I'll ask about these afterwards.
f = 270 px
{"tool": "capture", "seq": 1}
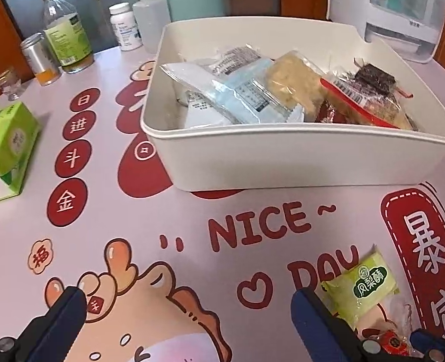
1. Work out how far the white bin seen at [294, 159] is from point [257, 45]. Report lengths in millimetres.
236 millimetres.
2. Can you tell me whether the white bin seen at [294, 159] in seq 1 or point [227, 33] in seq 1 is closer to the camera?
The white bin seen at [294, 159] in seq 1.
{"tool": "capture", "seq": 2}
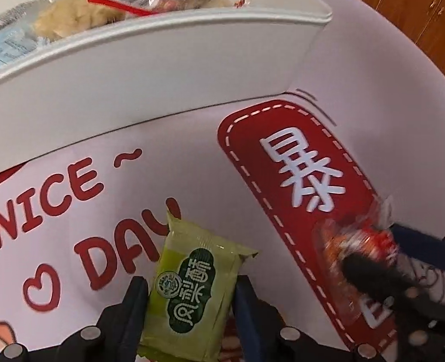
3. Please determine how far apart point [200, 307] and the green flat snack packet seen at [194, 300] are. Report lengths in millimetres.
4 millimetres.
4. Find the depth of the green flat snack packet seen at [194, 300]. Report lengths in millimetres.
104 millimetres.
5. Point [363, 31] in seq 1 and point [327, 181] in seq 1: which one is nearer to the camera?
Point [327, 181] in seq 1.
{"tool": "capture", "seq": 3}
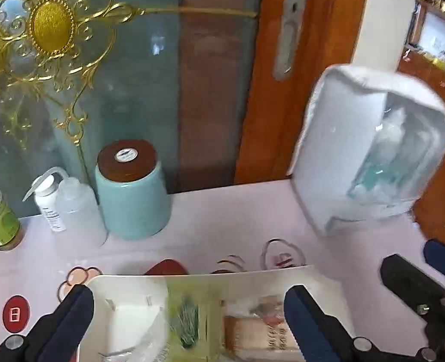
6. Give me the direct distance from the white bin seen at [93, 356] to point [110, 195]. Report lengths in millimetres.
217 millimetres.
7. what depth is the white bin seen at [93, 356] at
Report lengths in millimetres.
225 millimetres.
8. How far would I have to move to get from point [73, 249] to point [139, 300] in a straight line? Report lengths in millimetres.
160 millimetres.
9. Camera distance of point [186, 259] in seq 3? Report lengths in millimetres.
402 millimetres.
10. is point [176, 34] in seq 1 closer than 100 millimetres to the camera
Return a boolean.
False
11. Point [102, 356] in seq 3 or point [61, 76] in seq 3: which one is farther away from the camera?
Point [61, 76] in seq 3.
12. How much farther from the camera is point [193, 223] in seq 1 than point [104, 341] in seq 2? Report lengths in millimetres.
175 millimetres.
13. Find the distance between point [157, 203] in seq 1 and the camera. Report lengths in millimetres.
252 millimetres.
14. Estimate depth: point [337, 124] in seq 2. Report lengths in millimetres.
218 millimetres.
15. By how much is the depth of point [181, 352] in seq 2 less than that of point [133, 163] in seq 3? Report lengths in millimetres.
260 millimetres.
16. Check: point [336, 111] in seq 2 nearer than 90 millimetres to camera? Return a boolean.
False
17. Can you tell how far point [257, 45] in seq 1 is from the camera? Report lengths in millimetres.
361 millimetres.
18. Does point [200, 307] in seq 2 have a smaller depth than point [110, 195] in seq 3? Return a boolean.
True
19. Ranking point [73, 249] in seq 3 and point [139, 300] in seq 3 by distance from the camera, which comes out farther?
Point [73, 249] in seq 3.
